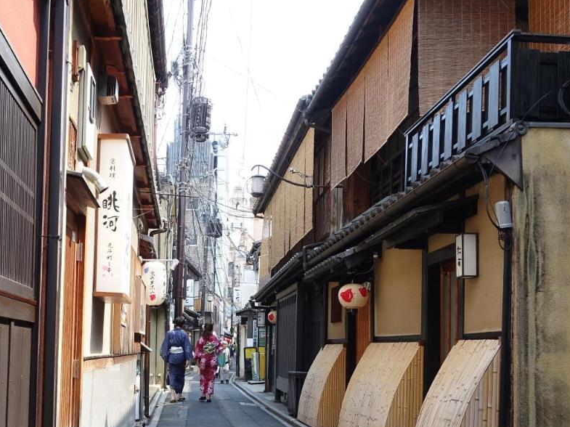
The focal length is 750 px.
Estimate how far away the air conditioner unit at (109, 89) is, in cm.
893.0
